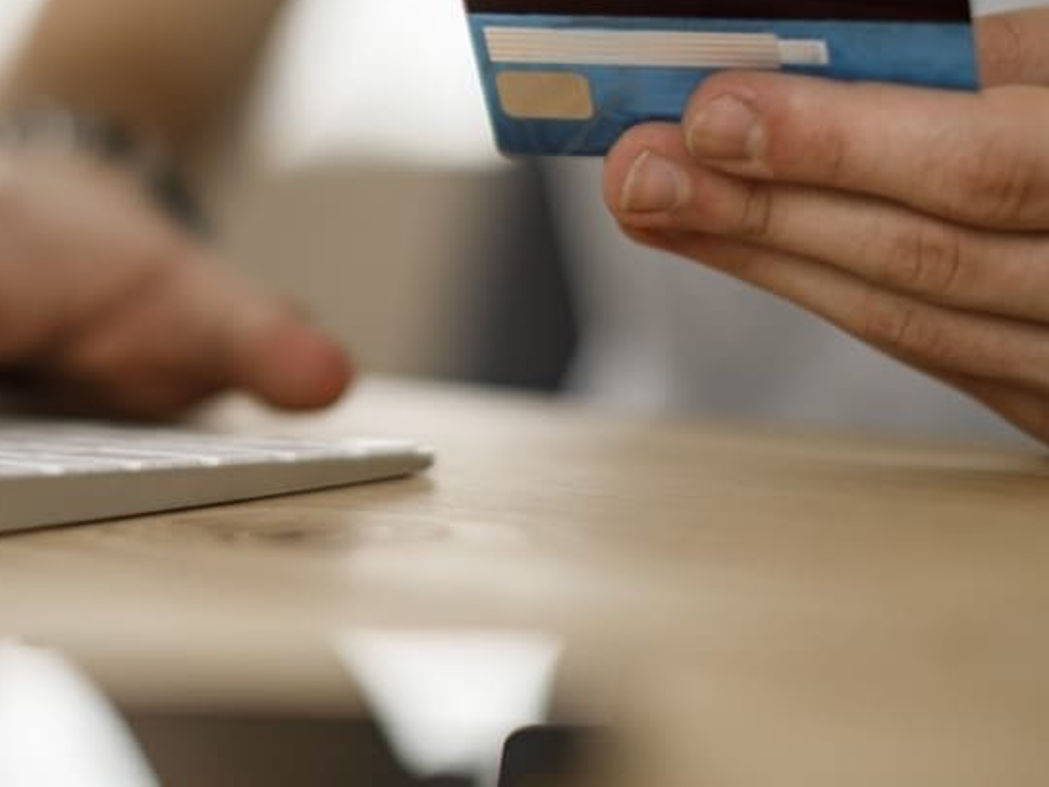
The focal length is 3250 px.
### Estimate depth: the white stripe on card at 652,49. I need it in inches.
The depth is 21 in.

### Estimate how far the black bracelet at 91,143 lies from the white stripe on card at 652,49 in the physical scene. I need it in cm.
My estimate is 33 cm.

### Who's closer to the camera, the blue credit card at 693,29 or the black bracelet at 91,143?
The blue credit card.

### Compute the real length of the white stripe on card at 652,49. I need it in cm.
around 6 cm

